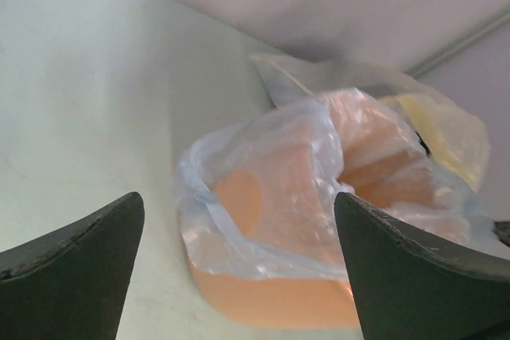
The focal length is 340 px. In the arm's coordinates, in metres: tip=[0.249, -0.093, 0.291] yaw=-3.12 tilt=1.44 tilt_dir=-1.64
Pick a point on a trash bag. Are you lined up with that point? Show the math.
Trash bag: at (334, 143)
Spot straight below the gripper: (82, 290)
Gap right in the image ≈ 0.113 m
Gap up in the image ≈ 0.088 m
Image right, in the arm's axes = (cos(yaw), sin(yaw)) = (cos(-3.12), sin(-3.12)) = (-1.000, -0.022)
Image up, in the arm's axes = (-sin(yaw), cos(yaw)) = (0.022, -1.000)
Move = gap right × image right + gap up × image up = 0.113 × (-1.000, -0.022) + 0.088 × (0.022, -1.000) = (-0.111, -0.090) m
Goal = tip + move = (0.249, -0.093) + (-0.111, -0.090) = (0.138, -0.183) m
Length of the move = √((-0.111)² + (-0.090)²) = 0.143 m
Lined up (within 0.02 m)? 0.143 ≥ 0.02, so no
